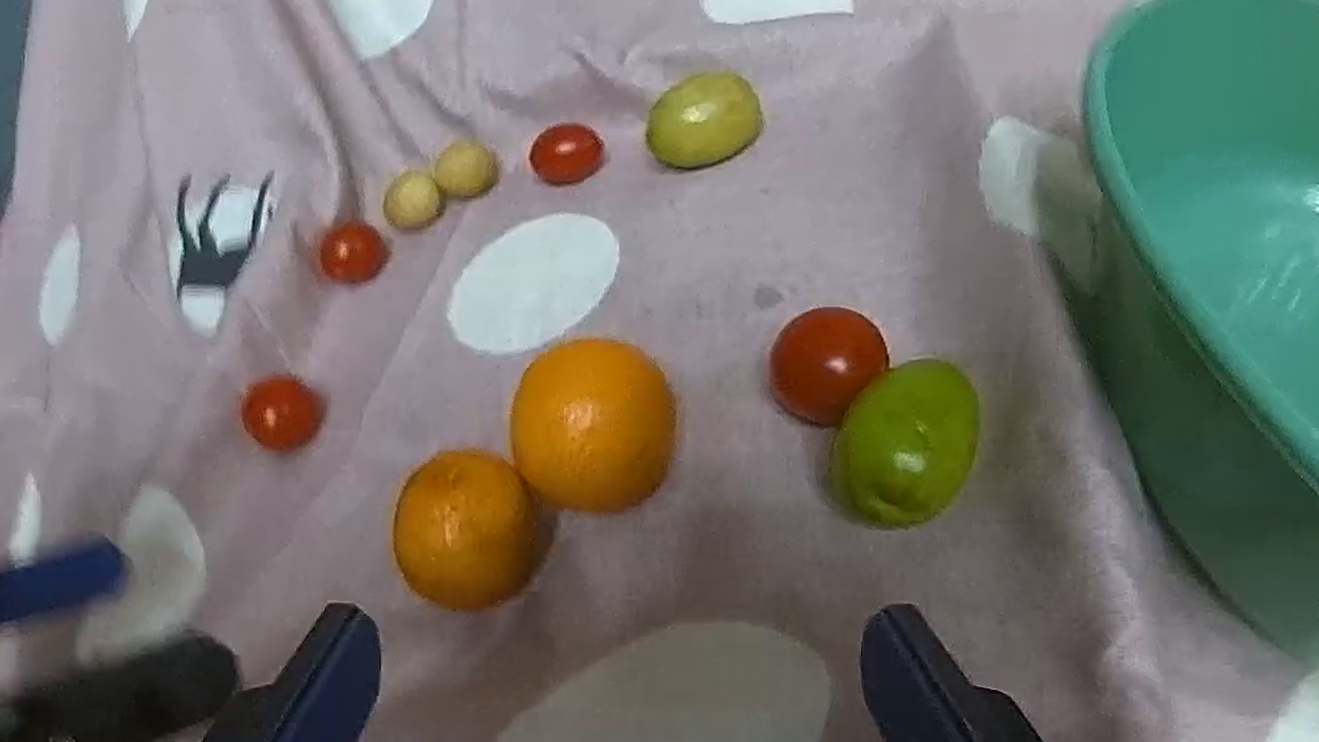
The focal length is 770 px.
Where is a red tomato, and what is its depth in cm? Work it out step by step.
Pixel: (827, 356)
Edges: (782, 407), (864, 315)
Span in the image = √((864 − 782)² + (407 − 315)²) = 123 px
Actual span ≈ 3.2 cm
Depth = focal length × actual span / span in the image = 770 × 3.2 / 123 = 20.0 cm
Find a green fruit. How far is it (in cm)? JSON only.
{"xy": [905, 445], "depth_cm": 16.1}
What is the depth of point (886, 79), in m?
0.263
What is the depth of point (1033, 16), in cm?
28.4
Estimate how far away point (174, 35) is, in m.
0.328
